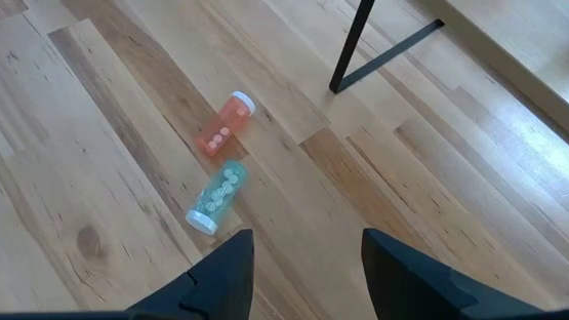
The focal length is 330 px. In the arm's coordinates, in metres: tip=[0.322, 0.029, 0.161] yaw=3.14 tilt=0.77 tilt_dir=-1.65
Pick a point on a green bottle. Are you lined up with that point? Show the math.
Green bottle: pixel (216, 197)
Spot straight below the gripper: (279, 292)
Error right in the picture ≈ -0.055 m
Error up in the picture ≈ 0.074 m
Picture right, in the arm's axes = (cos(yaw), sin(yaw)) = (cos(3.14), sin(3.14)) = (-1.000, 0.002)
Picture up, in the arm's axes = (-sin(yaw), cos(yaw)) = (-0.002, -1.000)
Move = error right * picture right + error up * picture up = -0.055 * (-1.000, 0.002) + 0.074 * (-0.002, -1.000) = (0.055, -0.074) m
Target = tip + move = (0.322, 0.029) + (0.055, -0.074) = (0.377, -0.045) m
Length of the move = sqrt(0.055^2 + (-0.074)^2) = 0.092 m
Lined up (within 0.02 m)? 0.092 >= 0.02, so no
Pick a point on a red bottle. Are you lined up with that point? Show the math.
Red bottle: pixel (225, 125)
Spot straight below the gripper: (279, 292)
Error right in the picture ≈ -0.054 m
Error up in the picture ≈ 0.151 m
Picture right, in the arm's axes = (cos(yaw), sin(yaw)) = (cos(3.14), sin(3.14)) = (-1.000, 0.002)
Picture up, in the arm's axes = (-sin(yaw), cos(yaw)) = (-0.002, -1.000)
Move = error right * picture right + error up * picture up = -0.054 * (-1.000, 0.002) + 0.151 * (-0.002, -1.000) = (0.054, -0.151) m
Target = tip + move = (0.322, 0.029) + (0.054, -0.151) = (0.376, -0.122) m
Length of the move = sqrt(0.054^2 + (-0.151)^2) = 0.160 m
Lined up (within 0.02 m)? 0.160 >= 0.02, so no
